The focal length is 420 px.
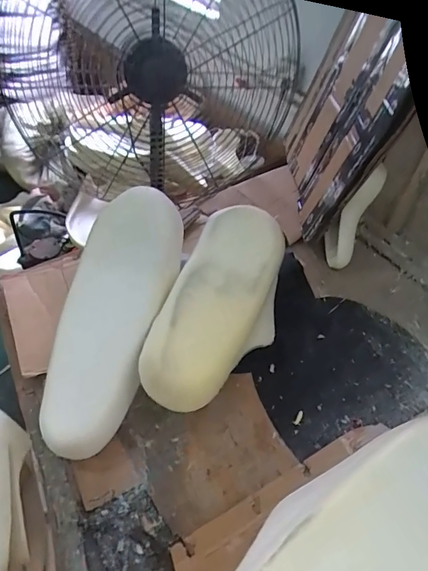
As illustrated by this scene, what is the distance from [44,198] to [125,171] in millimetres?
557

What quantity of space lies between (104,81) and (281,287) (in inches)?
26.03

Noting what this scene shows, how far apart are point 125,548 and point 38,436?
228 millimetres

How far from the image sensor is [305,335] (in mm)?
819

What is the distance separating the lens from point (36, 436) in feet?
2.270

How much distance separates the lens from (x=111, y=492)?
2.077ft

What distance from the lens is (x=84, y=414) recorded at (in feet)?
2.252

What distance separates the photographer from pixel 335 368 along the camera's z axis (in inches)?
31.00

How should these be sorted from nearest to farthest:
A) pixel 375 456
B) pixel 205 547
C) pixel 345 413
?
pixel 375 456, pixel 205 547, pixel 345 413

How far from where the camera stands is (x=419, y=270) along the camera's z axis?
3.052ft

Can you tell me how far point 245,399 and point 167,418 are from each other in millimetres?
137

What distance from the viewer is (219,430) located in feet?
2.268

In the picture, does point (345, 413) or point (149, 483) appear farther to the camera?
point (345, 413)

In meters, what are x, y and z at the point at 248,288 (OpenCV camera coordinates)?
(0.062, 0.005, 0.752)

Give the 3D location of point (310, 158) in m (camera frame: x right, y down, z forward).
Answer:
(0.260, -0.341, 1.126)

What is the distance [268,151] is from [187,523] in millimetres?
1158

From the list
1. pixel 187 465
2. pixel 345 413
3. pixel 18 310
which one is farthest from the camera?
pixel 18 310

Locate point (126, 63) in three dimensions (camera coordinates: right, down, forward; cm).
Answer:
(-19.9, -50.7, 95.7)

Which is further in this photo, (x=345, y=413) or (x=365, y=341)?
(x=365, y=341)

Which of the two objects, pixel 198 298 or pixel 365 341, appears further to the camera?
pixel 365 341

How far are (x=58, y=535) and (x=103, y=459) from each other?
117mm

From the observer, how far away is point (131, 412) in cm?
69.8

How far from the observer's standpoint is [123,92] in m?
1.013
